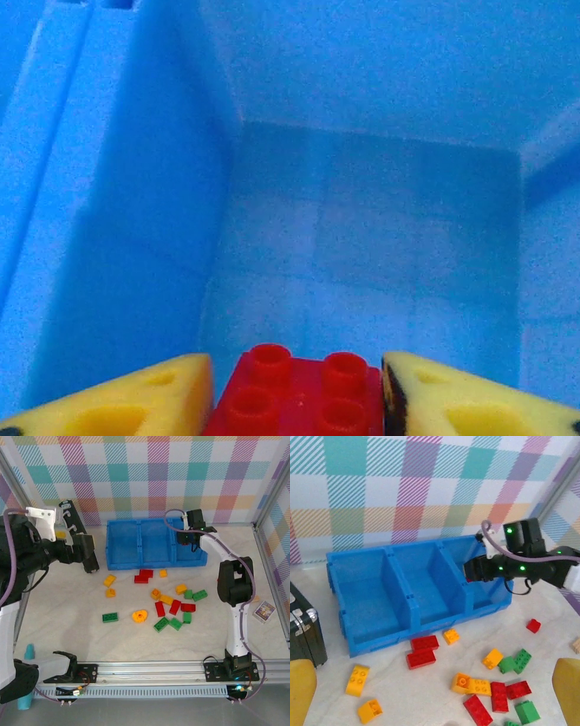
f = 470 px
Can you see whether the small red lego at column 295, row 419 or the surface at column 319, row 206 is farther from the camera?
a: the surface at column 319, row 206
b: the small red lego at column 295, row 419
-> a: the surface at column 319, row 206
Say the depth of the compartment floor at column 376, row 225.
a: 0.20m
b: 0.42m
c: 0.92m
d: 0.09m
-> a: 0.20m
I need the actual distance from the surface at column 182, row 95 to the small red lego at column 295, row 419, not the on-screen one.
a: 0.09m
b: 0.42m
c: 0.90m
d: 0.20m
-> a: 0.09m
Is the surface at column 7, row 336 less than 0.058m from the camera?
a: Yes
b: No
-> b: No
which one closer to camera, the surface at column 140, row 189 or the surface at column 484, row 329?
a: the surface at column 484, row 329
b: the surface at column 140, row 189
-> b: the surface at column 140, row 189
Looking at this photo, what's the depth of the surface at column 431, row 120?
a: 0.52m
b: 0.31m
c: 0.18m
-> c: 0.18m
